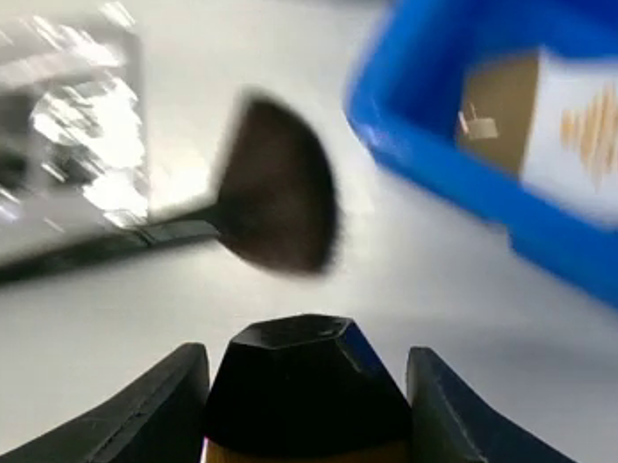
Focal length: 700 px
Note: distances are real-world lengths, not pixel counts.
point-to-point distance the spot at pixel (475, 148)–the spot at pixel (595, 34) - 7.2 cm.
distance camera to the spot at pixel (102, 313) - 28.4 cm.
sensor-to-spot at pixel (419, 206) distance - 27.0 cm.
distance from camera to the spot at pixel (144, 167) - 28.4 cm.
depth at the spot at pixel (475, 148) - 23.9 cm.
